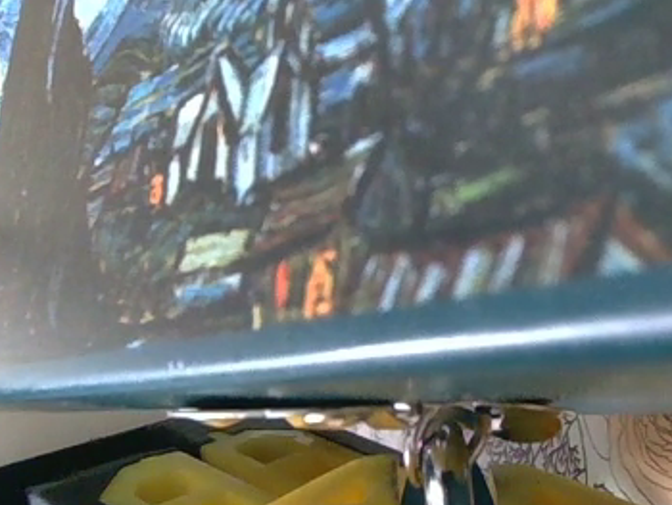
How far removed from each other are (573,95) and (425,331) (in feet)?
0.059

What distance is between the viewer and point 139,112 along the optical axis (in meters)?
0.088

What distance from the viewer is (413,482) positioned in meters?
0.077

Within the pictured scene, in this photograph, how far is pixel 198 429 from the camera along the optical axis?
158 millimetres

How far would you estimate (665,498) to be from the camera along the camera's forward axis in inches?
4.93

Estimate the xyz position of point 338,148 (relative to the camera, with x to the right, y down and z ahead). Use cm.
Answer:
(0.0, -0.8, 6.1)

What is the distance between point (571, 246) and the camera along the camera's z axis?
0.139 ft

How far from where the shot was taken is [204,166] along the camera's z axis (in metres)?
0.074

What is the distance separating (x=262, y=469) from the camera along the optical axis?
137 mm

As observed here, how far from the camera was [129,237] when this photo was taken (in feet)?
0.268

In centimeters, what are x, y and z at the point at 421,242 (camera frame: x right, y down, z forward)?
(0.6, -0.1, 5.2)

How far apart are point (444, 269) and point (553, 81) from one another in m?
0.014

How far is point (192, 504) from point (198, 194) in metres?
0.069

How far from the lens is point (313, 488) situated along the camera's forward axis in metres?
0.085

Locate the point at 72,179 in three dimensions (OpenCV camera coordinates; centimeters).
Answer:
(-3.3, -0.9, 9.9)

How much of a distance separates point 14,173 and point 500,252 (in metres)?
0.092
